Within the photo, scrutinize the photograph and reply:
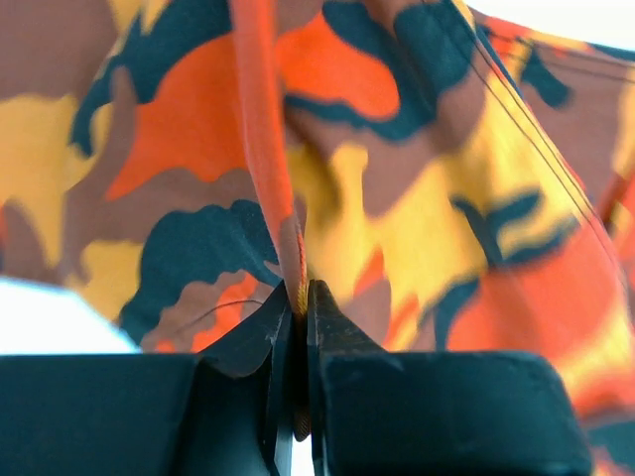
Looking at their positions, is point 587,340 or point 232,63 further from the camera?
point 587,340

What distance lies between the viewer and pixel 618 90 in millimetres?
201

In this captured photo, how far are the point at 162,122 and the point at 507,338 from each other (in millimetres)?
216

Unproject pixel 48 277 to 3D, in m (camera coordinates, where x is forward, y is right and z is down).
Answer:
(0.218, -0.155, 0.019)

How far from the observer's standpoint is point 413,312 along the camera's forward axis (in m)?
0.223

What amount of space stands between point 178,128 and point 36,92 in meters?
0.069

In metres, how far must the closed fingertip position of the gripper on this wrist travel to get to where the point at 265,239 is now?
0.061

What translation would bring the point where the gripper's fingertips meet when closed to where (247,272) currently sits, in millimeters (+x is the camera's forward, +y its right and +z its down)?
(58, -33, -1)

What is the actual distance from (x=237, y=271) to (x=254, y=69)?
0.100 metres

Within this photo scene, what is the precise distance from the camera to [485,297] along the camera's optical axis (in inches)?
8.68

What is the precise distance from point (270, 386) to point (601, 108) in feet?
0.749

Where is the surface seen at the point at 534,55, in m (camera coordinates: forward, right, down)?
(0.190, 0.106, -0.093)

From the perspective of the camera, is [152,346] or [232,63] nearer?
[232,63]

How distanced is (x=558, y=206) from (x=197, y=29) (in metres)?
0.187

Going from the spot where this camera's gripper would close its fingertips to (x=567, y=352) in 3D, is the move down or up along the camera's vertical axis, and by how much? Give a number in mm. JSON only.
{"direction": "down", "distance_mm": 42}

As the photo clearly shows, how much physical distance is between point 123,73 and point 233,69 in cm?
5.1

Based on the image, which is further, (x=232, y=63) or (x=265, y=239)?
(x=265, y=239)

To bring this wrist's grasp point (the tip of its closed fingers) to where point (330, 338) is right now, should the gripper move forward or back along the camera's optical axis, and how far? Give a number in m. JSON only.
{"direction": "back", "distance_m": 0.063}

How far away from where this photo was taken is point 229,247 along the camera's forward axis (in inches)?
8.08

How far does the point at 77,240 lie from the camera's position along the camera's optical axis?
204mm

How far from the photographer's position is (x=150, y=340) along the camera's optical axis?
0.709 feet

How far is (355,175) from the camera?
19.3 centimetres

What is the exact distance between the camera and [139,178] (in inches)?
7.67

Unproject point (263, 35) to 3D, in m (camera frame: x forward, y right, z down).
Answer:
(0.166, -0.024, -0.090)

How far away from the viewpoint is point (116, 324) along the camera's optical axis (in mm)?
218
